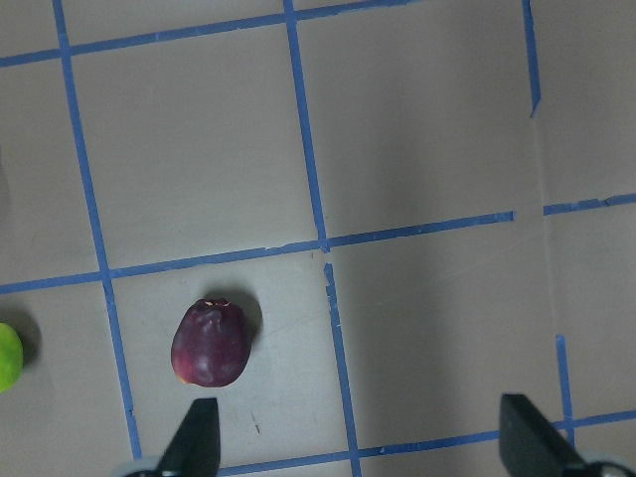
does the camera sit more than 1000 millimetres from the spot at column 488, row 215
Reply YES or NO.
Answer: NO
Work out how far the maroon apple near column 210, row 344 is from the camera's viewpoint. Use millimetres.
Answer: 443 millimetres
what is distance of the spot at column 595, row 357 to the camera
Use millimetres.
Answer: 502 millimetres
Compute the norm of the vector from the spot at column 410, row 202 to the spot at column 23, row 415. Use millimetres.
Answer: 489 millimetres
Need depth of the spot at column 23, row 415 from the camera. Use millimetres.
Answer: 516 millimetres
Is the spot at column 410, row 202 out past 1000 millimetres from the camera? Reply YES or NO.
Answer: NO
